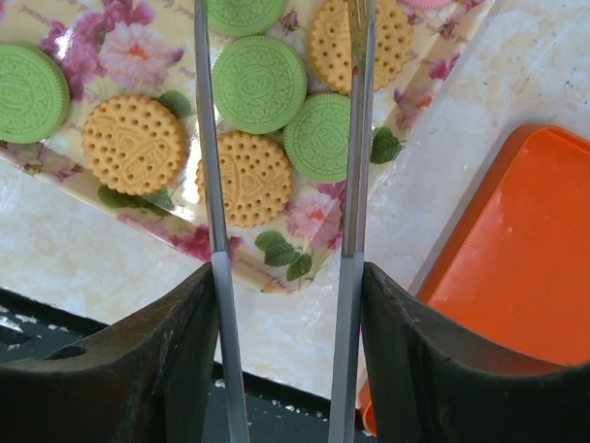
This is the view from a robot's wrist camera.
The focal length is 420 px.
In the frame, the floral tray at pixel (110, 22) relative to the green cookie at pixel (16, 87) is on the right.
To reach the horizontal middle of the picture, the orange cookie at pixel (135, 151) must slide right.
Toward the floral tray at pixel (110, 22), the orange cookie at pixel (135, 151) must move in the image in this vertical direction: up.
